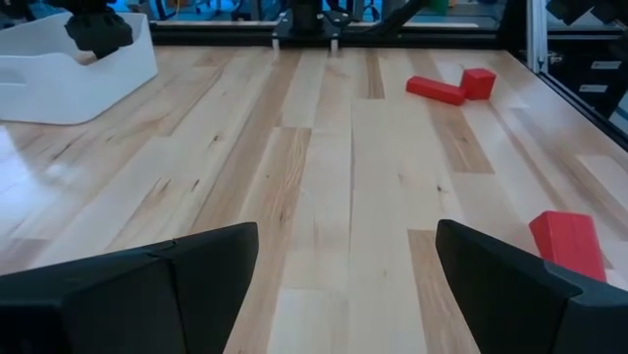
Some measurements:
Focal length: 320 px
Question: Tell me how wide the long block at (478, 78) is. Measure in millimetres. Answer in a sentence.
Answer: The width of the long block at (478, 78) is 40 millimetres.

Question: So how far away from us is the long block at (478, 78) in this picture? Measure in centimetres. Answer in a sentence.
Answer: The long block at (478, 78) lies at roughly 39.5 centimetres from the camera.

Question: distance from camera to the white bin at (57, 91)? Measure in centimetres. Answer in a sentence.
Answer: The white bin at (57, 91) is at a depth of 34.4 centimetres.

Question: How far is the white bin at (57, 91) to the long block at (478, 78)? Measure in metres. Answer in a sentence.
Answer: As the crow flies, the white bin at (57, 91) to the long block at (478, 78) is 0.488 metres.

